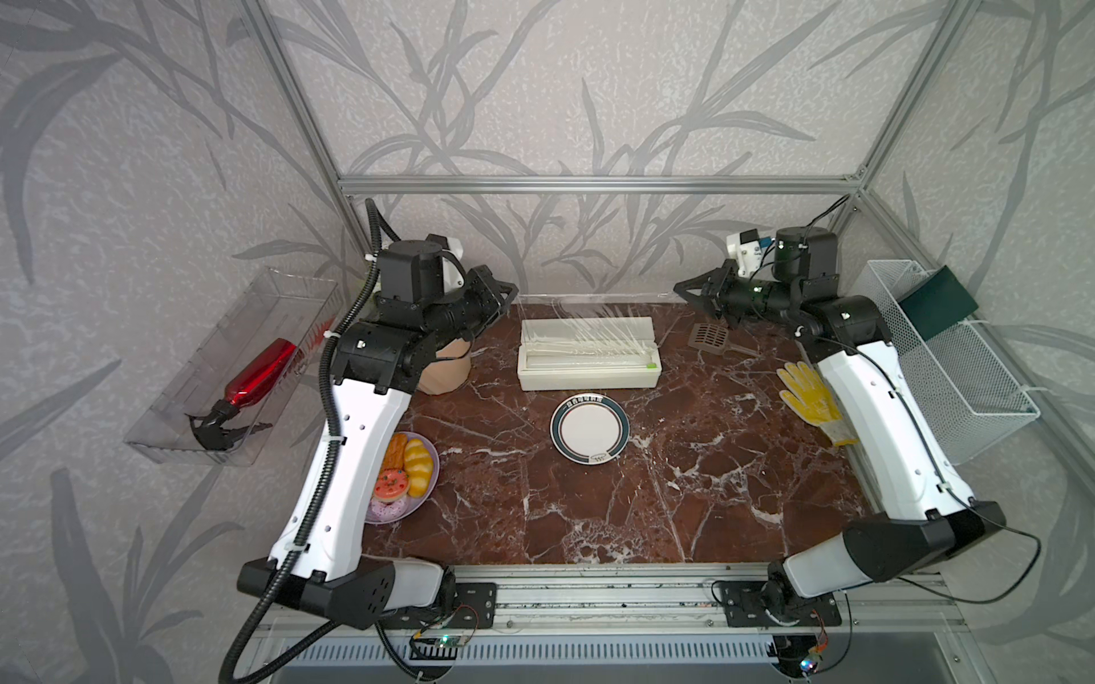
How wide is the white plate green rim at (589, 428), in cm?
17.9
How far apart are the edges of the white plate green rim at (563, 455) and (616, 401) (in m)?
0.18
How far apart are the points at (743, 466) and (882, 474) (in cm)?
50.0
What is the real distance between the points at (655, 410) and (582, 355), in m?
0.22
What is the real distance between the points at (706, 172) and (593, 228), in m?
0.30
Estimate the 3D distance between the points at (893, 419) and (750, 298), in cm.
21.8
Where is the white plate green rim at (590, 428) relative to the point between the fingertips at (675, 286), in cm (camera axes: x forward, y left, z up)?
29.4, 12.8, -28.9
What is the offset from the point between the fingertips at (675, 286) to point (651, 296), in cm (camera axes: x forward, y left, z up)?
-1.2, 4.2, -1.7
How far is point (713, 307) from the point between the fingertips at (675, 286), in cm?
9.4
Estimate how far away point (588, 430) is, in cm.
96.5
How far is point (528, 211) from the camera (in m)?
1.04
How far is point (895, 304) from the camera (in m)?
0.72
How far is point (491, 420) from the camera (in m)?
1.00
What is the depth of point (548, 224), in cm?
107.6
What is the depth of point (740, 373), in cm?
108.4
